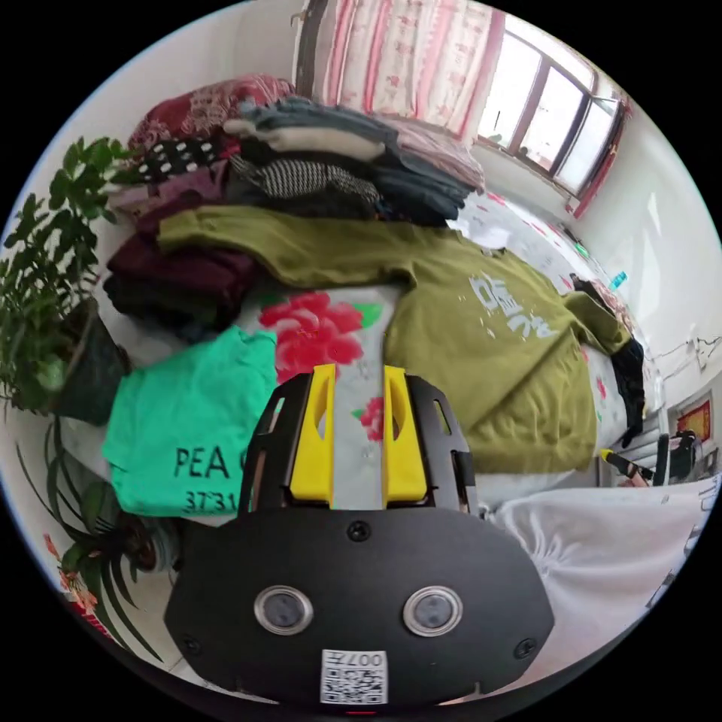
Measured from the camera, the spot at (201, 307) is 11 in away.
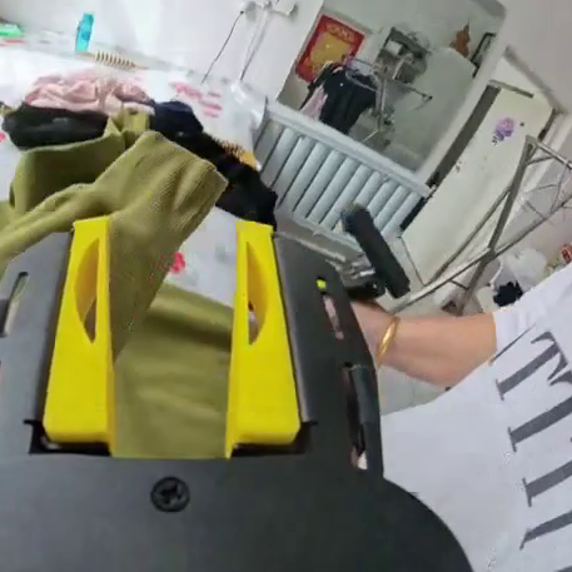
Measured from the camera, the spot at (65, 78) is 32 in away.
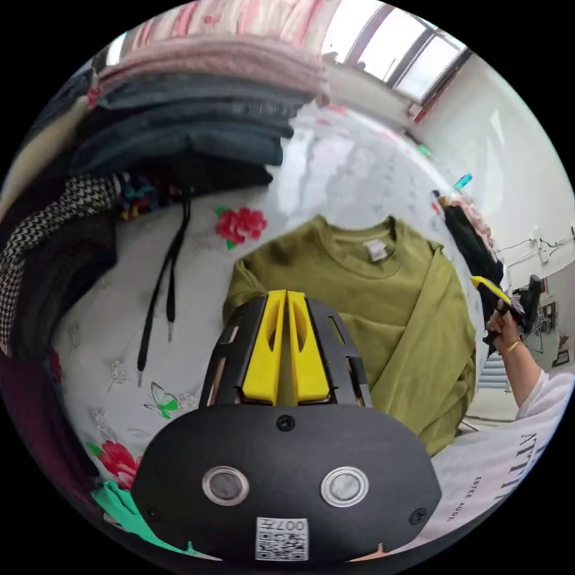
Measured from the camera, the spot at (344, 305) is 10 in away.
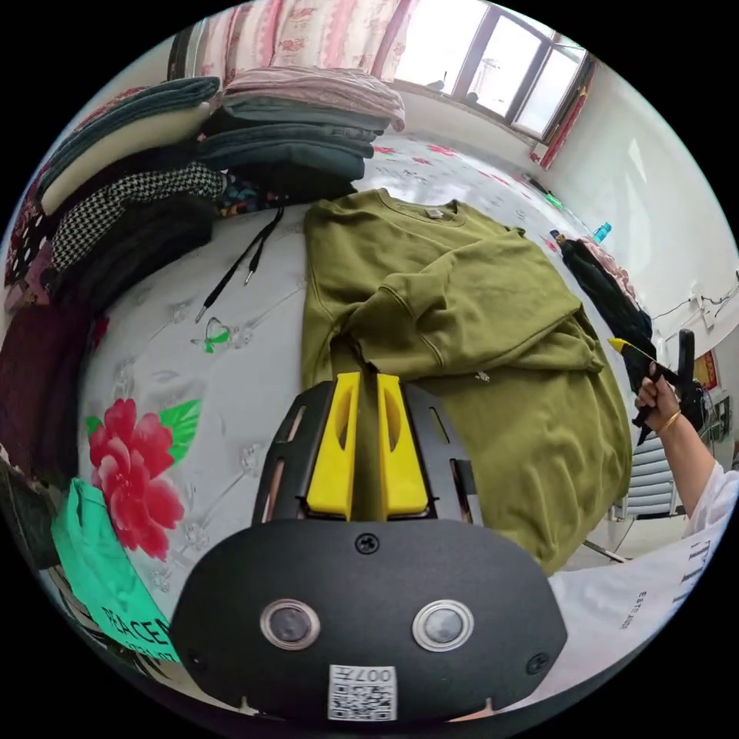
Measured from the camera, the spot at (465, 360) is 10 in away.
